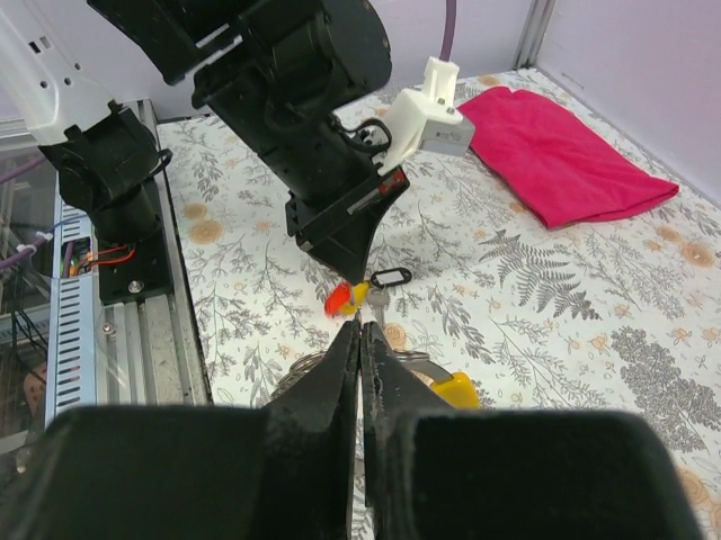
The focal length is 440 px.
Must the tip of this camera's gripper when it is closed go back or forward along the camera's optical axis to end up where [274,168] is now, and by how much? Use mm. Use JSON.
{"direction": "forward", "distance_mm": 164}

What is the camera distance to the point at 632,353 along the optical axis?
1.477ft

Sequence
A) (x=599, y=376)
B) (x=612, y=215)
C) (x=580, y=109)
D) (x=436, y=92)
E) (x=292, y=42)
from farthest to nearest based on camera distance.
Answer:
(x=580, y=109) → (x=612, y=215) → (x=599, y=376) → (x=436, y=92) → (x=292, y=42)

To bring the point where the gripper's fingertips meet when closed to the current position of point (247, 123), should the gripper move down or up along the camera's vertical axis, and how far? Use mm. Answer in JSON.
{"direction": "up", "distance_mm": 116}

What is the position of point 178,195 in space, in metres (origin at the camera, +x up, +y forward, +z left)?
(0.103, 0.563, 0.238)

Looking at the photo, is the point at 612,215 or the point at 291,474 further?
the point at 612,215

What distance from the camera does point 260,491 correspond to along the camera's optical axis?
0.03 meters

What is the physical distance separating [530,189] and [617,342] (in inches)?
8.98

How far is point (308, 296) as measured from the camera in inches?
18.57

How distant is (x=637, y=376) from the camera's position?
17.09 inches

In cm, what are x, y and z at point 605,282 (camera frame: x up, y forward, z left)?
(-0.9, 50.9, -28.0)

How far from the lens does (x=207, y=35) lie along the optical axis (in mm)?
240

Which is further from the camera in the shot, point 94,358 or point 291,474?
point 94,358

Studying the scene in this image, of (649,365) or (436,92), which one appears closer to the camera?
(436,92)

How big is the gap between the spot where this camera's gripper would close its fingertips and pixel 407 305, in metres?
0.33

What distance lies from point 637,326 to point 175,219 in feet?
1.79

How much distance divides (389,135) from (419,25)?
0.58m

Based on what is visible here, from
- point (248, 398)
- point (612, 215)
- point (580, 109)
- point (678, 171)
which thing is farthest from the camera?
point (580, 109)

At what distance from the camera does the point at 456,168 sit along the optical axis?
0.63 meters

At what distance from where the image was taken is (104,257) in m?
0.47

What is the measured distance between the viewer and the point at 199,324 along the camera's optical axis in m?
0.44

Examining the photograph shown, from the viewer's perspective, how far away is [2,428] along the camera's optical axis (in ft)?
1.38

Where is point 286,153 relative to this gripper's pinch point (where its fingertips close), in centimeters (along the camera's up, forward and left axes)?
(10.1, 14.8, 5.2)

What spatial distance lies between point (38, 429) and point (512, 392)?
417mm

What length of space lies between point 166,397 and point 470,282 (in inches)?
13.03

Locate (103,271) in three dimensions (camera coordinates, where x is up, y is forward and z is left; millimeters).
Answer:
(4, 463, 277)

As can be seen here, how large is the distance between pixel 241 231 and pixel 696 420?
1.672 feet
